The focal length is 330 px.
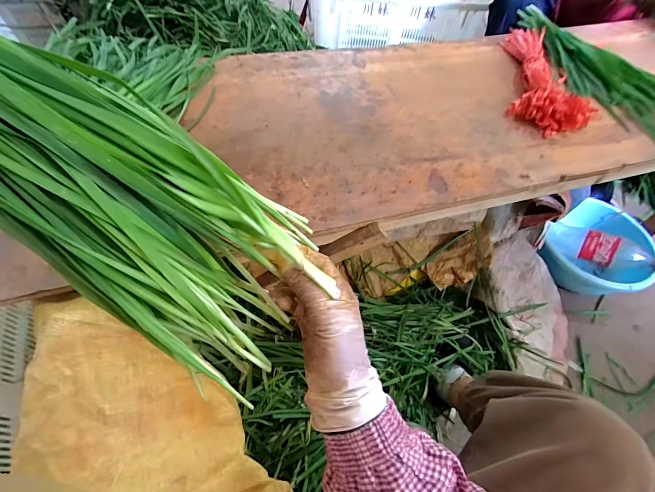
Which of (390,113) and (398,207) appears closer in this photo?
(398,207)

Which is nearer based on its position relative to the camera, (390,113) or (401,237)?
(390,113)

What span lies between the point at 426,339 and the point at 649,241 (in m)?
0.601

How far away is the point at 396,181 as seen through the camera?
0.472 meters

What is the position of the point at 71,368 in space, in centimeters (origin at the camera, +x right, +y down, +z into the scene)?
(-25.6, 12.2, 32.6)

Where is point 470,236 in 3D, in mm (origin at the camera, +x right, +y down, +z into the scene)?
(353, -24, 806)

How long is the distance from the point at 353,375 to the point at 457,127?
47.6 cm

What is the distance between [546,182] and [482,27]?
33.81 inches

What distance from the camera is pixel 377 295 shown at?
77.0cm

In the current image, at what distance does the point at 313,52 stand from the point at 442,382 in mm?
712

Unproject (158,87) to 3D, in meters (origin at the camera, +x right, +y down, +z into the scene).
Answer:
(-0.265, -0.248, 0.512)

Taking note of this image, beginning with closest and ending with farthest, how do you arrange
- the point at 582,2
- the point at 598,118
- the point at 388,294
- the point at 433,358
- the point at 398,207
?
1. the point at 398,207
2. the point at 598,118
3. the point at 433,358
4. the point at 388,294
5. the point at 582,2

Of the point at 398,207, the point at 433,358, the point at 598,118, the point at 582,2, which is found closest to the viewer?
the point at 398,207

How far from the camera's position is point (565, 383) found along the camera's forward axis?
75.1cm

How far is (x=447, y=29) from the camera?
3.572ft

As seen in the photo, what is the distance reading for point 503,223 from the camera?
0.790 metres

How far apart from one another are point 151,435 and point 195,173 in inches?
10.71

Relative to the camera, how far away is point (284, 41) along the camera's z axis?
103.5cm

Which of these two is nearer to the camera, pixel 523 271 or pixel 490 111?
pixel 490 111

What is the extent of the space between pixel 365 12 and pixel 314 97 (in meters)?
0.758

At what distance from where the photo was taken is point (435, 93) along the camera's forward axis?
23.77 inches

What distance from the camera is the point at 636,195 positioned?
1.011 meters

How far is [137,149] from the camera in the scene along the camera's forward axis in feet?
0.634
